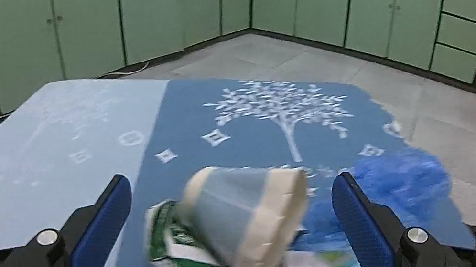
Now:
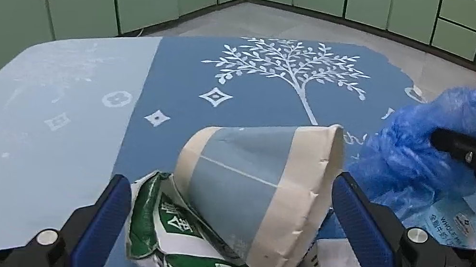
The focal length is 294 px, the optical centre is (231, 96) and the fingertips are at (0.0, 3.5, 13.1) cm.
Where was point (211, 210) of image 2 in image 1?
[208, 228]
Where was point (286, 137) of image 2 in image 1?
[261, 176]
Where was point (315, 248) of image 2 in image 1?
[284, 256]
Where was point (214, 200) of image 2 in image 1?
[210, 221]
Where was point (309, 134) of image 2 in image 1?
[278, 174]
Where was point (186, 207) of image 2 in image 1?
[190, 227]
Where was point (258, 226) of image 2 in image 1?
[239, 239]
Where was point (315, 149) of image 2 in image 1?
[282, 185]
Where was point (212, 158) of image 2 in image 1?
[209, 191]
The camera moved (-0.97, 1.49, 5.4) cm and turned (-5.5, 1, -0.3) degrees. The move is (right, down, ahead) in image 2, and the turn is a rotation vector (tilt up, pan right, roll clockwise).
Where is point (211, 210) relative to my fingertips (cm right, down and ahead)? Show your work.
Match in image 1: (208, 228)
Lens distortion: too large to triangulate
Depth by eye ≈ 13.9 cm
Right of the camera ≈ -1.0 cm
Down from the camera ≈ 5.7 cm
From the fingertips = (right, down, depth) - fingertips = (-1.0, 5.7, 13.9) - (0.0, 3.5, 13.1) = (-1.0, 2.2, 0.8) cm
Is that point where the fingertips would close? no
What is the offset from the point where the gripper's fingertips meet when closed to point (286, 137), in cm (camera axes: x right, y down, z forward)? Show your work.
Match in image 1: (261, 176)
Lens distortion: small
With the camera's turn undone = (261, 176) rotated by (5.5, -1, 0.3) degrees = (255, 146)
Parallax in x = 255 - 286 = -31 px
Pixels from centre = 255 - 231 = 24 px
Depth = (focal length · move right - pixels from centre · move ahead) / parallax = (294 · (-0.97) - 24 · 5.4) / (-31) = (-285.18 - 129.6) / (-31) = -414.78 / (-31) = 13.4 cm
Right of the camera = (x - centre x) · depth / focal length = (286 - 231) · 13.4 / 294 = 2.5 cm
Down from the camera = (y - centre y) · depth / focal length = (137 - 96) · 13.4 / 294 = 1.9 cm
From the fingertips = (right, down, depth) - fingertips = (2.5, 1.9, 13.4) - (0.0, 3.5, 13.1) = (2.5, -1.6, 0.3) cm
Is that point where the fingertips would close? maybe
